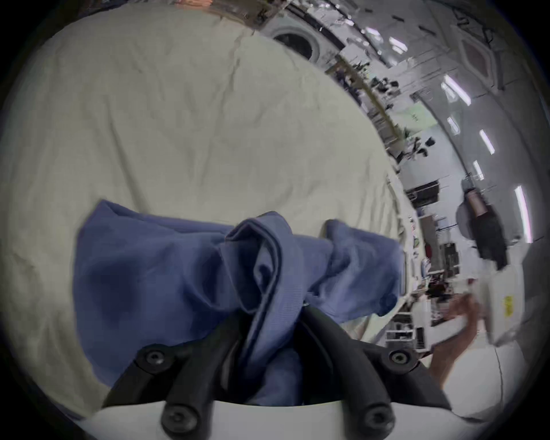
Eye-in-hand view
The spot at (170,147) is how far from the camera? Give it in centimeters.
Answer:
Roughly 12.0 cm
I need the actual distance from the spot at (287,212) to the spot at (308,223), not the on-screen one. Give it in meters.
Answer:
Roughly 0.038 m
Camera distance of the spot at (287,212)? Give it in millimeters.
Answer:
Roughly 189 mm
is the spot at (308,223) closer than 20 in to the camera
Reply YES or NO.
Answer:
YES
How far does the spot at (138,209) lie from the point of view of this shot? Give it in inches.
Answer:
Roughly 3.8 in
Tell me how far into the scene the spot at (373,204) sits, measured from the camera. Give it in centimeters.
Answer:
Roughly 37.4 cm
